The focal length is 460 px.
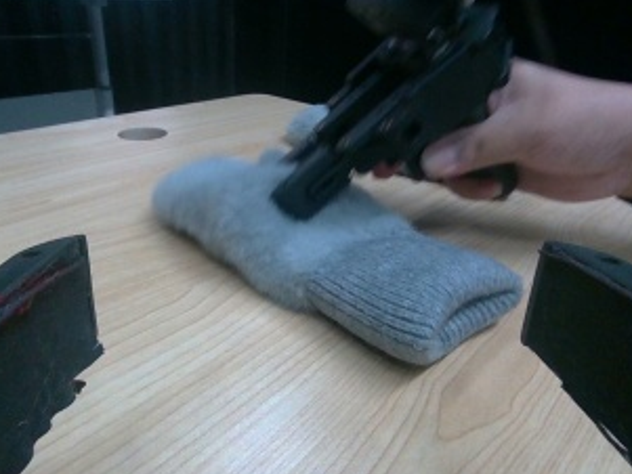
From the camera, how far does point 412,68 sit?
235 millimetres

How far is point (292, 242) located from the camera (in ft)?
0.743

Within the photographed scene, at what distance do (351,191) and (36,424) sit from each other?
21.1 centimetres

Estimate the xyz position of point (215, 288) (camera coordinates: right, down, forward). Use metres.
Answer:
(-0.052, 0.026, 0.229)

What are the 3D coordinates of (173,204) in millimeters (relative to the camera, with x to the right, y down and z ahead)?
(-85, -19, 265)

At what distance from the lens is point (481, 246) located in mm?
298

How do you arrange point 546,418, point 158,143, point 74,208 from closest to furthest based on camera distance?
point 546,418 → point 74,208 → point 158,143

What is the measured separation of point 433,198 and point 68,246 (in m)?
0.316

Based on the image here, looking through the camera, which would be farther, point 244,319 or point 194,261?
point 194,261

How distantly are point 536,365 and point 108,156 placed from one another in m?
0.359

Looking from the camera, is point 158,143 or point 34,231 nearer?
point 34,231

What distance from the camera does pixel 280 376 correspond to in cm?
18.0

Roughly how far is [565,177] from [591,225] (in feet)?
0.320

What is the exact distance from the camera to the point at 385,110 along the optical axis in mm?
223

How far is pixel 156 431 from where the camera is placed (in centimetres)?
15.0

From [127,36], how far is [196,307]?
67.00 inches

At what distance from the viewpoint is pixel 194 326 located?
202 mm

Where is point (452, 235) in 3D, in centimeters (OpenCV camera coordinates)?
(8.7, -0.1, 30.7)

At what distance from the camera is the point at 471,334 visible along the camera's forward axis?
214mm

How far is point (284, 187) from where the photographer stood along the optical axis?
0.765 ft

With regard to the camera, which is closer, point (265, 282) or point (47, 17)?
point (265, 282)

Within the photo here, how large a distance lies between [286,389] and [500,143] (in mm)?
165

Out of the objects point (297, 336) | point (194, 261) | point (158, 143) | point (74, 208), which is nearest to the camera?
point (297, 336)
